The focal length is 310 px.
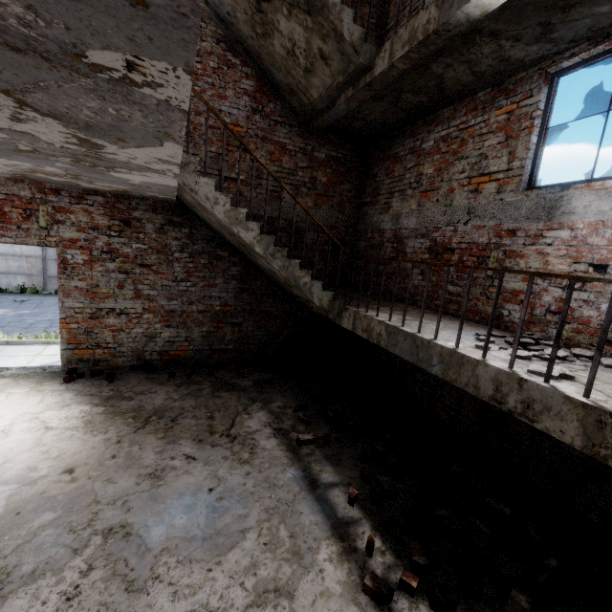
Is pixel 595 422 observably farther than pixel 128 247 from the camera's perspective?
No

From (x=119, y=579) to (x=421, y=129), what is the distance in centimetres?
706

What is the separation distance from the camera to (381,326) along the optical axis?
3893 millimetres

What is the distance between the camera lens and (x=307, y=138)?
6.40 meters

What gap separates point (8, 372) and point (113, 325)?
176 cm

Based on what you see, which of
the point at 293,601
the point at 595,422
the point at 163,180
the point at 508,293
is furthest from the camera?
the point at 508,293

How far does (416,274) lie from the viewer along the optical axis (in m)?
5.53

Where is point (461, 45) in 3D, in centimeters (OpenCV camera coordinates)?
(181, -304, 357)

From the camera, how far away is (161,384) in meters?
5.38

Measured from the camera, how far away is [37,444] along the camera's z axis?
11.9ft

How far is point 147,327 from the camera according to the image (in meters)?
5.92

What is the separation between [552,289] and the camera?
3564mm

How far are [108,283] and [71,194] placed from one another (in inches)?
60.7

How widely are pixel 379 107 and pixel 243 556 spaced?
20.9ft

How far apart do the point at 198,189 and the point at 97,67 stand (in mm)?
2467

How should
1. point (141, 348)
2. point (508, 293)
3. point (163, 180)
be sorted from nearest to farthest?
point (163, 180), point (508, 293), point (141, 348)

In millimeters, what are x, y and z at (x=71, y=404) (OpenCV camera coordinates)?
(-3458, 1444, 4508)

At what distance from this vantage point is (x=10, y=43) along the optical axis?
1133 millimetres

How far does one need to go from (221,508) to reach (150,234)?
4.67 metres

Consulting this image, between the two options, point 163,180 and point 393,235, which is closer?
point 163,180

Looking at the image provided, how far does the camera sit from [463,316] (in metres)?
2.91

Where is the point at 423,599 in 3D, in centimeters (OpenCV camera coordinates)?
(92, 229, 239)

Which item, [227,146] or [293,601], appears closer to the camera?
[293,601]
